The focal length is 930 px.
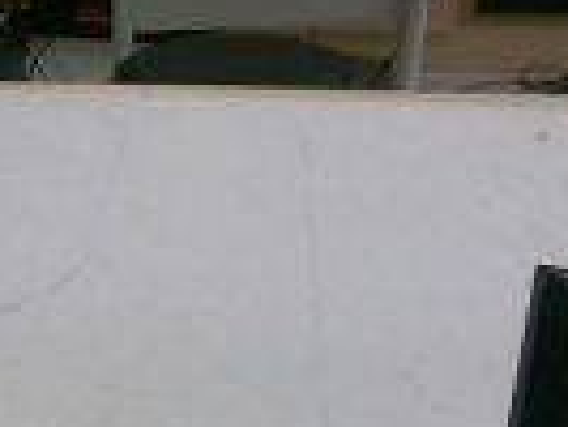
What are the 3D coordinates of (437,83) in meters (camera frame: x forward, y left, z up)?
(2.650, -0.379, 0.337)

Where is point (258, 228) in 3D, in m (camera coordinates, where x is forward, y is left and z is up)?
(0.321, 0.010, -0.005)

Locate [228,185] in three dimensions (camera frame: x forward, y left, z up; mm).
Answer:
(351, 21, 10)

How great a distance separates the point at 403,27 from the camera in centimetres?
202.0

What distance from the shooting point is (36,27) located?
2894 millimetres

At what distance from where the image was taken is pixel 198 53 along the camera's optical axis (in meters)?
1.317

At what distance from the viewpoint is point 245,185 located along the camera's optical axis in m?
0.352

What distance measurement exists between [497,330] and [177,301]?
3.45 inches

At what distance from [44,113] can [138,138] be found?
2.15 inches

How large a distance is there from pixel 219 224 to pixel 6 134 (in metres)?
0.123

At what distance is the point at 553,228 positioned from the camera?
13.16 inches

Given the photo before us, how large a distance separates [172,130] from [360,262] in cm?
12.8

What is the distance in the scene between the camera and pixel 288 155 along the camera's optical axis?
0.379 meters

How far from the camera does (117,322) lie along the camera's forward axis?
26.1cm

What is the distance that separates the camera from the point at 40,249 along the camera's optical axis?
0.977ft

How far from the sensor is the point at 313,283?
0.951 feet
